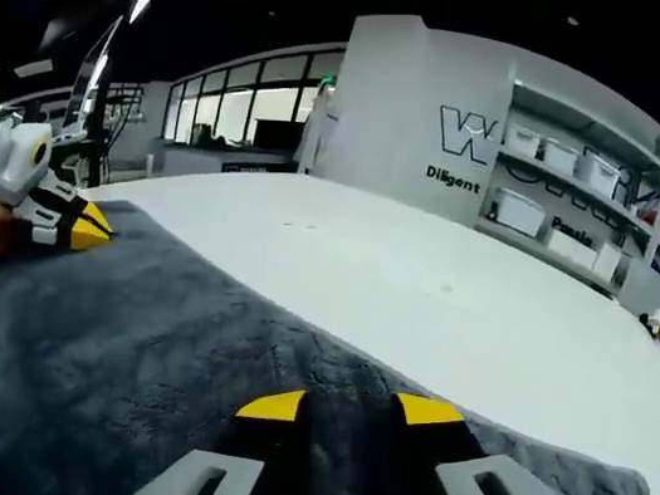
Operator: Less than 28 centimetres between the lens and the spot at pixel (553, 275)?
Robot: no
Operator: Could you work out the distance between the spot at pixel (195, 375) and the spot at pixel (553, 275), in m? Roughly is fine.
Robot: around 0.76 metres
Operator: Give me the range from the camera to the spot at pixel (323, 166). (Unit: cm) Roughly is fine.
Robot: around 268 centimetres
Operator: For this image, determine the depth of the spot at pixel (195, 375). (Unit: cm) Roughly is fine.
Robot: around 10 centimetres
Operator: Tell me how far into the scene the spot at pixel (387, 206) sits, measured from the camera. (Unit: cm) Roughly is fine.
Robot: around 72 centimetres
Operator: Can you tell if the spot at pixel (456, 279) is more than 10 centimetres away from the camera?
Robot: yes
